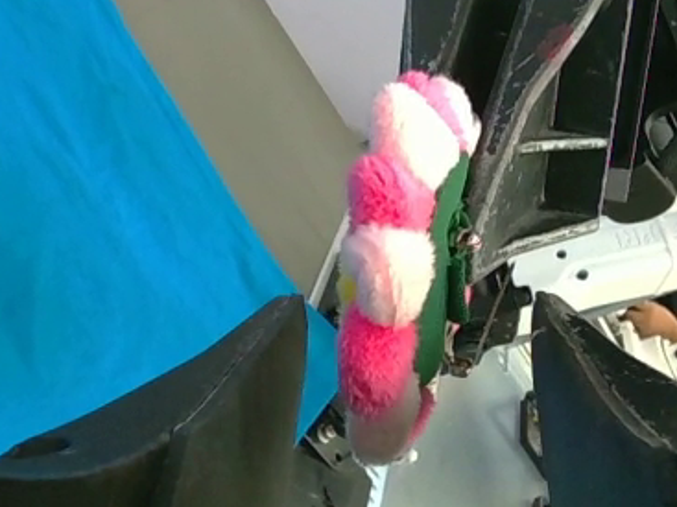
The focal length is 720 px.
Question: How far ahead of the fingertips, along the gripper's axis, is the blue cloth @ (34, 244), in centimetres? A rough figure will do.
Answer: 13 cm forward.

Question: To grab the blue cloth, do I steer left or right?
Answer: The answer is left.

